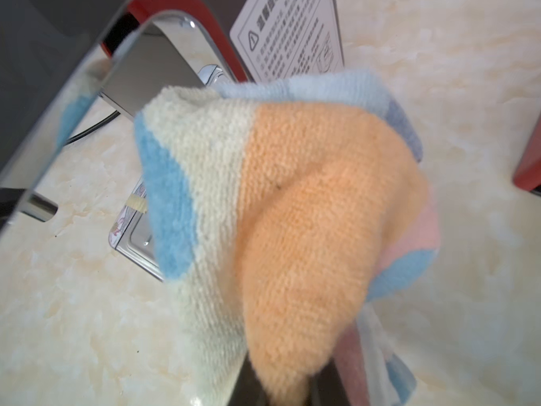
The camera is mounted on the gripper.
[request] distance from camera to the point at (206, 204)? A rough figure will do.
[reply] 3 in.
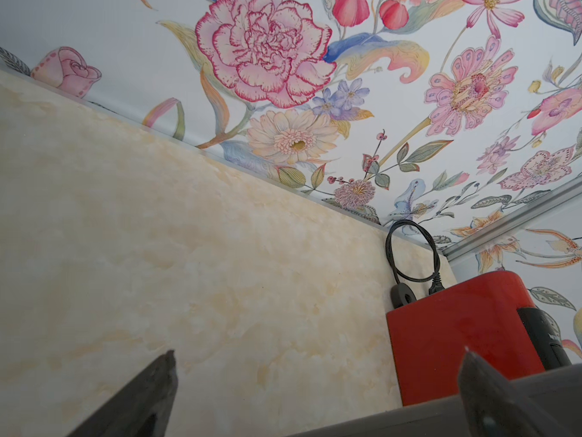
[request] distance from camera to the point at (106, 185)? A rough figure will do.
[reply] 12 in.
